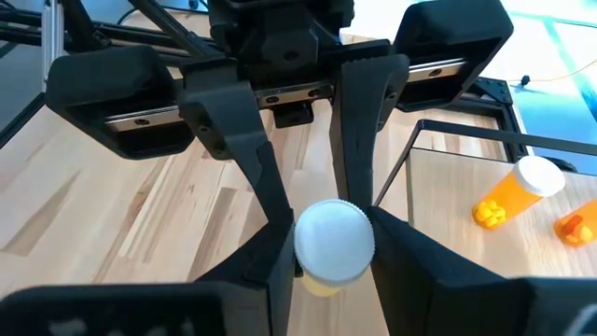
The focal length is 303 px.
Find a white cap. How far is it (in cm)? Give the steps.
Position in the image: (334, 240)
Endpoints: (323, 200), (346, 284)
Size in the image = √((346 − 323)² + (284 − 200)²) = 87 px
True size ≈ 2.6 cm
Depth = focal length × true size ÷ size in the image = 303 × 2.6 ÷ 87 = 9.1 cm
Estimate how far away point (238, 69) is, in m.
0.122
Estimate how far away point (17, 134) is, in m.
0.430
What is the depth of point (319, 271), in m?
0.087
